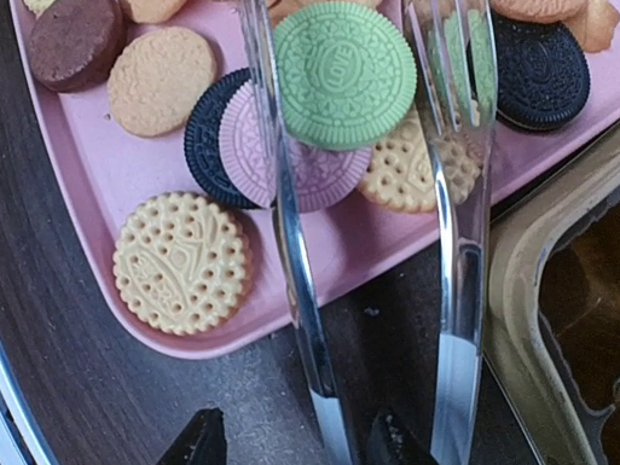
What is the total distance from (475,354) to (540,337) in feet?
0.10

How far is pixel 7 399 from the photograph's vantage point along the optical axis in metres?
0.14

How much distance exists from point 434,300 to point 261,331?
5.6 centimetres

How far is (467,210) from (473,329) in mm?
32

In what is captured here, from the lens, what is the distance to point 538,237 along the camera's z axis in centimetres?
7.8

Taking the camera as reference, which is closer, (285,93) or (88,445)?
(285,93)

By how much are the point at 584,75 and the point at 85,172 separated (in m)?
0.18

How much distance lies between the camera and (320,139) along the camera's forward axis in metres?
0.10

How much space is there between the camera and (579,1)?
10.1 centimetres

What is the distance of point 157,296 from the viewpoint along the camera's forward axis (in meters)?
0.12

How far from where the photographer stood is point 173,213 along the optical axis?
0.12 m

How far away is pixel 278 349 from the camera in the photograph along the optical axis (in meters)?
0.13

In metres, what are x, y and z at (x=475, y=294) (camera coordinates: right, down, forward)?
(0.044, 0.017, 0.103)

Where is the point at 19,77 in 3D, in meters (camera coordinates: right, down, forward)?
(-0.135, -0.071, 0.148)

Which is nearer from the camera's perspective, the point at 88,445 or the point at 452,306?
the point at 452,306

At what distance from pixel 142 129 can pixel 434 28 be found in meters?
0.10

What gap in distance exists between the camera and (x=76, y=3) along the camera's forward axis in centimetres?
12.4

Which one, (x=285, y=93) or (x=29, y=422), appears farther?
(x=29, y=422)

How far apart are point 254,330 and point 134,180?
68mm

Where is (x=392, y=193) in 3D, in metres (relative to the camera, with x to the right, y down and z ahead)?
(0.024, -0.011, 0.118)

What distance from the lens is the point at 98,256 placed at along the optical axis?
0.13m
